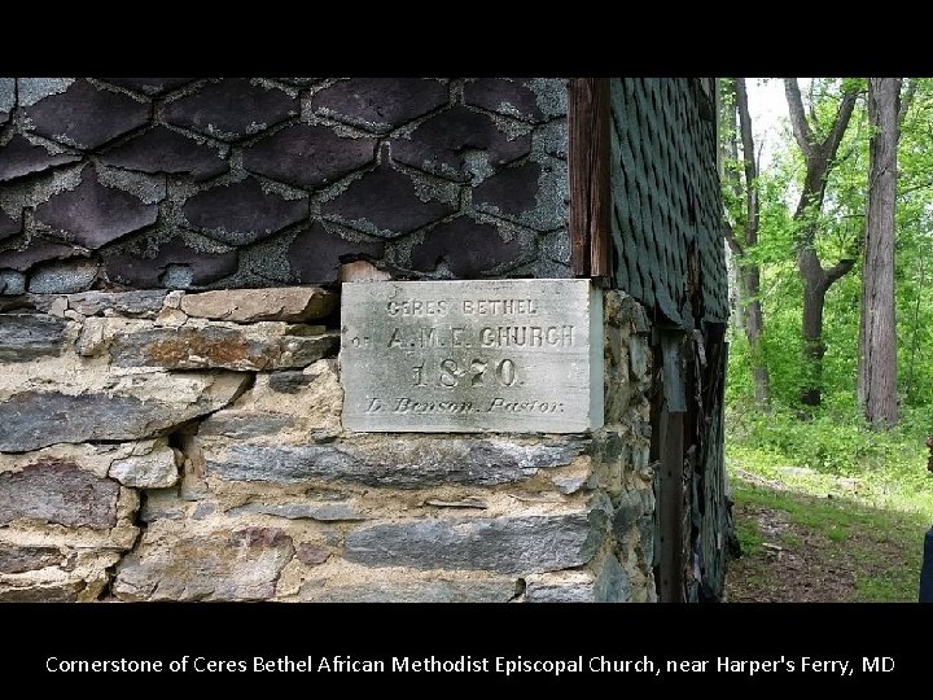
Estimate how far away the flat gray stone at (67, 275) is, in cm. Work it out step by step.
Opposite edges: (28, 282), (97, 274)
Physical size ≈ 19.1 cm
Size in the image = √((97 − 28)² + (282 − 274)²) = 69 px
Focal length ≈ 880 px
Distance from the camera = focal length × physical size / size in the image = 880 × 19.1 / 69 = 243.6 cm
